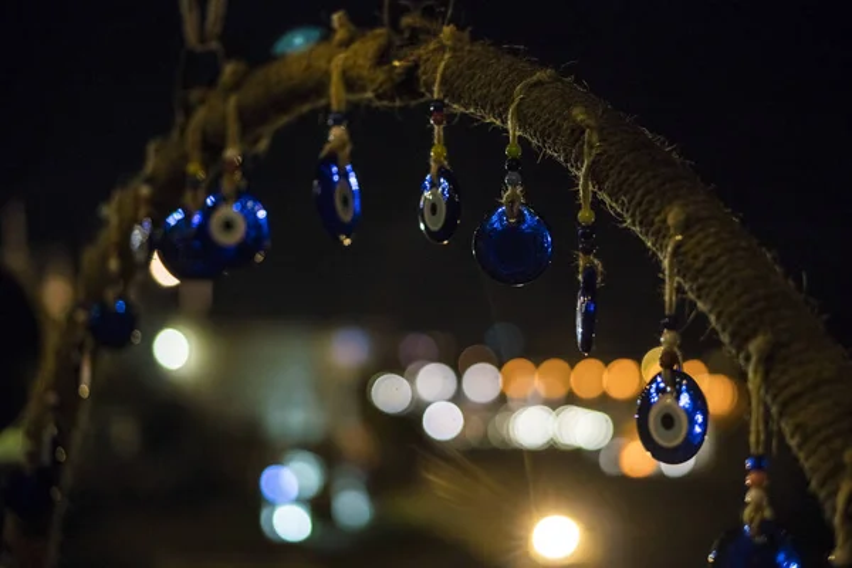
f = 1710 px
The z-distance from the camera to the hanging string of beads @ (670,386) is 88.5 cm.
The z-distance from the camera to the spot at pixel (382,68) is 106.2 cm.
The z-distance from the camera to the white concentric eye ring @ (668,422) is 88.2 cm.
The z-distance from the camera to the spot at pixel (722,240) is 83.2 cm.
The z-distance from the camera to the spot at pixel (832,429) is 77.0 cm.
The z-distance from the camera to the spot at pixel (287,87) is 115.3 cm.
